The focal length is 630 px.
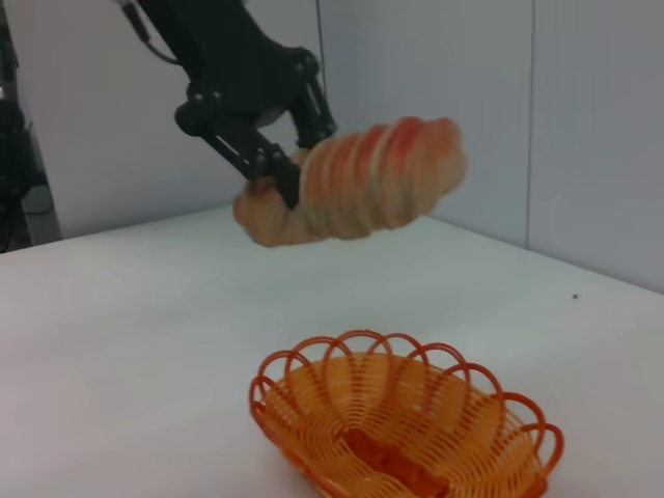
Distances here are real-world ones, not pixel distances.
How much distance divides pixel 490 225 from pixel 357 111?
30.0cm

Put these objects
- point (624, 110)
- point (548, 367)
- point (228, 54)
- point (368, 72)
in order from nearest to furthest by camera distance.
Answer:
point (228, 54) → point (548, 367) → point (624, 110) → point (368, 72)

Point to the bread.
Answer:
(358, 182)

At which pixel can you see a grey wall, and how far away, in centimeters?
(581, 125), 58.0 centimeters

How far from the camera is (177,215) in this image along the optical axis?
0.926m

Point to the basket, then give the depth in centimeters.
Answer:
(405, 425), 36.7 centimeters

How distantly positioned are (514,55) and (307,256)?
0.301 meters

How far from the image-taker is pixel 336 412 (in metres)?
0.382

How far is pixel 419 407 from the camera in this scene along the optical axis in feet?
1.224

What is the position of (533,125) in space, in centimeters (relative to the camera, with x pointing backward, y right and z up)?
(-63.0, 19.4, 12.5)

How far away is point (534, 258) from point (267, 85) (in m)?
0.422

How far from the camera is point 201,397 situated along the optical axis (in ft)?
1.451

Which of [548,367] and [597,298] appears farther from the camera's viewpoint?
[597,298]

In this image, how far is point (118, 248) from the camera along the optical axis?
0.792m

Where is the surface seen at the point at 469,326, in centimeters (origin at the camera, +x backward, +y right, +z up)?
(-51.4, 10.7, -6.2)

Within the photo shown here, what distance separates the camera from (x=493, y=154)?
2.267 feet

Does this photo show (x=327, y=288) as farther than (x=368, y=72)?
No

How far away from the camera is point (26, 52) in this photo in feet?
2.584

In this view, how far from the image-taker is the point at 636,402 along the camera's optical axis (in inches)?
15.63

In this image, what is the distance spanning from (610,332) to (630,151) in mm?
163
